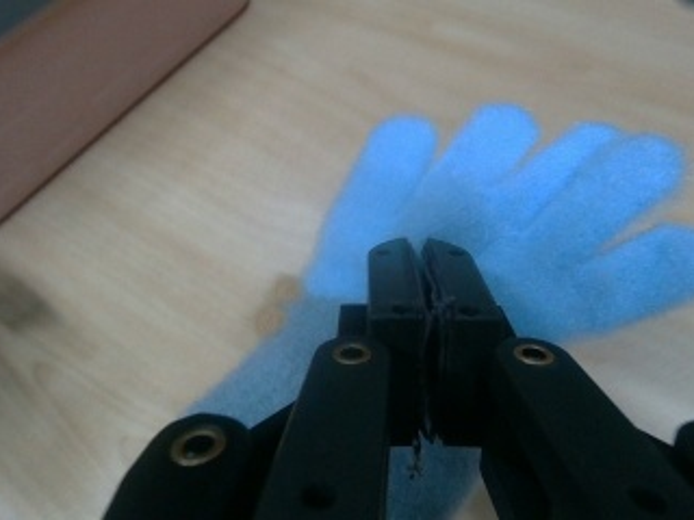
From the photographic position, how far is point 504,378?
69mm

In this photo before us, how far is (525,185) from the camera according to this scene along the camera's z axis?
22.5 cm

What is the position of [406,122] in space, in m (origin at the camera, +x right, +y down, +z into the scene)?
(0.033, -0.075, 0.257)

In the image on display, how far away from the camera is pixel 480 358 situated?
80mm

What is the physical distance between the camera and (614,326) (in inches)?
7.38

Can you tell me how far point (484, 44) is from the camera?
280mm

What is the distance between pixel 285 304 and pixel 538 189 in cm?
13.2

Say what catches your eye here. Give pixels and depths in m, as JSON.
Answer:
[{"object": "red bin", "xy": [40, 98], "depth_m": 0.241}, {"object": "light blue glove", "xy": [560, 204], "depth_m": 0.216}]

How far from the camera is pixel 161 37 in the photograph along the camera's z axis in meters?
0.281

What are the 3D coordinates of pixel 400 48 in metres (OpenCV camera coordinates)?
(0.033, -0.130, 0.287)

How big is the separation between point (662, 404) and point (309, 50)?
0.872ft

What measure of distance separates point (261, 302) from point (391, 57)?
0.171 m

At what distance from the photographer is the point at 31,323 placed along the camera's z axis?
0.745ft

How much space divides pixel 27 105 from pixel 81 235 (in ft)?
0.222

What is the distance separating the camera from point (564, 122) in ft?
0.795

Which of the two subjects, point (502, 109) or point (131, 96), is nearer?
point (502, 109)

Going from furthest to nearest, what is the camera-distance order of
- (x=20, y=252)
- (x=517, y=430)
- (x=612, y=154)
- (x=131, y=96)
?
(x=131, y=96), (x=20, y=252), (x=612, y=154), (x=517, y=430)

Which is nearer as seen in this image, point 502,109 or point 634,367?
point 634,367
